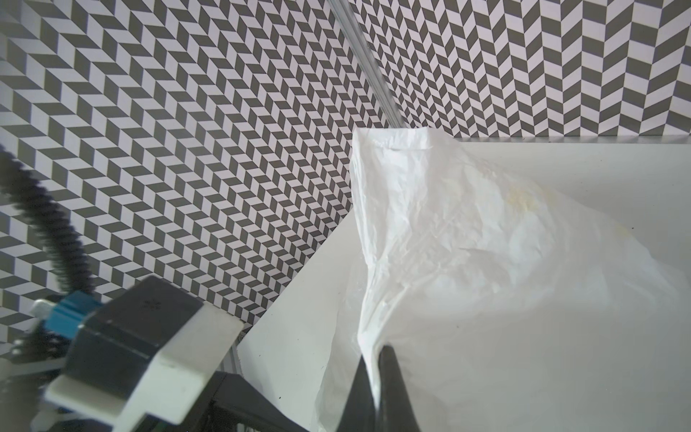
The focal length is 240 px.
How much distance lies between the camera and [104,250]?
1.468 ft

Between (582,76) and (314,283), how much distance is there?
0.575 metres

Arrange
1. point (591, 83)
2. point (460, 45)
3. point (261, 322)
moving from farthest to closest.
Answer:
point (261, 322), point (460, 45), point (591, 83)

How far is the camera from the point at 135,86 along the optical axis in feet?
1.362

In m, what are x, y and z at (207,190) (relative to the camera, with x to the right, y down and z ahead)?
(-0.326, -0.061, 0.514)

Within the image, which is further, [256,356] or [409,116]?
[409,116]

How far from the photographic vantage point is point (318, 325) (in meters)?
0.464

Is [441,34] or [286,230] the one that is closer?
[441,34]

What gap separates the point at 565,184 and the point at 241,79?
2.007 ft

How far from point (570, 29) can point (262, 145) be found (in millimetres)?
562

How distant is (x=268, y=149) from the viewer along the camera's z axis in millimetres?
562

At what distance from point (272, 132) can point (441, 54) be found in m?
0.389

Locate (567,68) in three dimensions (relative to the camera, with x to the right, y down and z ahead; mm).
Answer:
(307, -215, 361)

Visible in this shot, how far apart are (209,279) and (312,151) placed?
1.239ft

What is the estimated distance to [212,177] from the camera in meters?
0.512

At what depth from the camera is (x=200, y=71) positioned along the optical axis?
45.7 cm

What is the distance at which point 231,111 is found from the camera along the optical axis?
0.501 meters

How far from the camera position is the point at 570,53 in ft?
1.132

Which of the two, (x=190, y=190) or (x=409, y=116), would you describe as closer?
(x=190, y=190)

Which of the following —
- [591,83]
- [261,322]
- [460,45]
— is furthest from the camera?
[261,322]

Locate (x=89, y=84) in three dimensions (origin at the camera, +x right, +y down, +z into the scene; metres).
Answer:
(-0.433, -0.205, 0.385)

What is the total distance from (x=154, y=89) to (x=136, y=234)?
0.838 feet

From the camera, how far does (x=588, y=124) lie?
0.390 m
